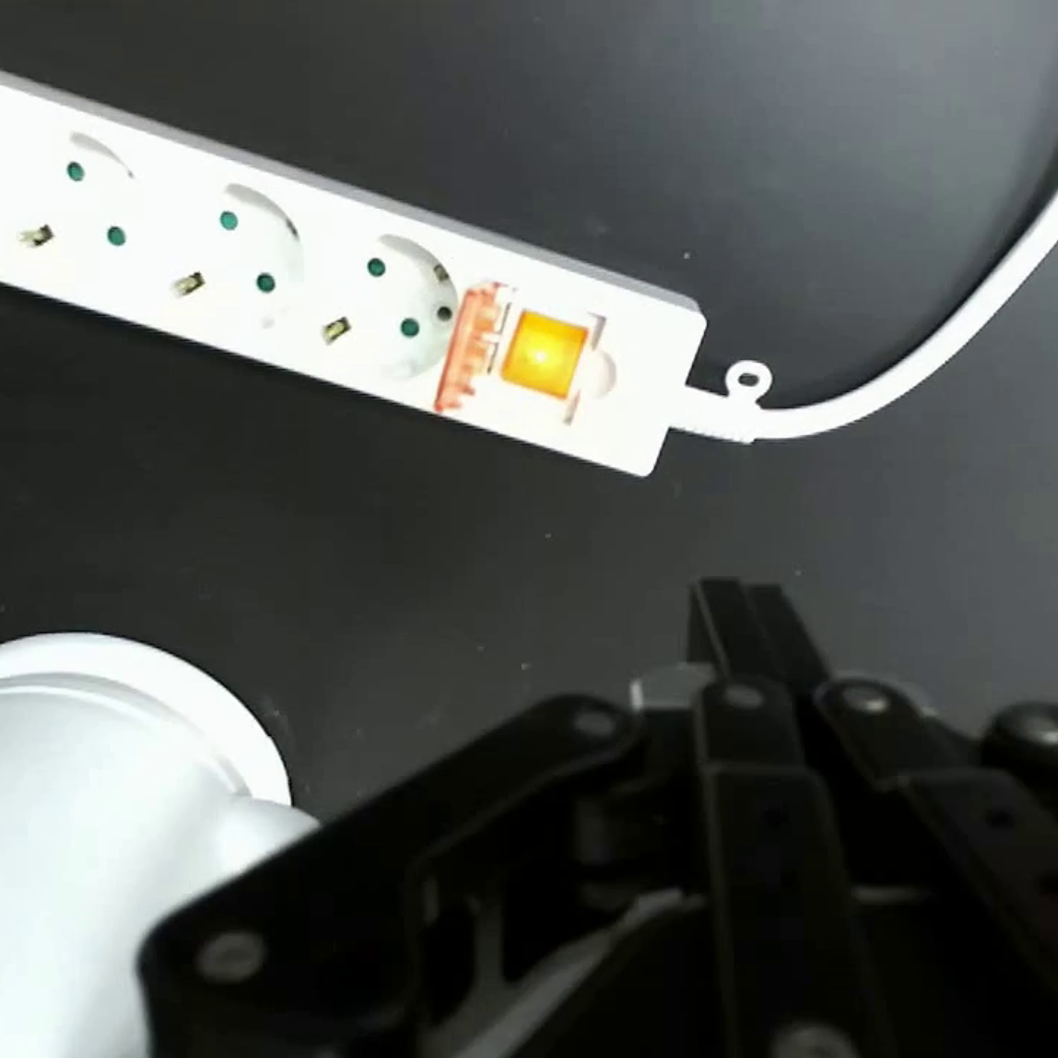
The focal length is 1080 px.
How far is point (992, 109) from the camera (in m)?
0.312
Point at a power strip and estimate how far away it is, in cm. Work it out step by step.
Location: (150, 225)
Edge pixels: (109, 314), (166, 129)
Apparent size = √((166 − 109)² + (314 − 129)²) = 194 px
Actual size ≈ 5.1 cm
Depth = focal length × actual size ÷ apparent size = 1080 × 5.1 ÷ 194 = 28.4 cm
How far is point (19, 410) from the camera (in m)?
0.338
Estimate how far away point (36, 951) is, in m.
0.251
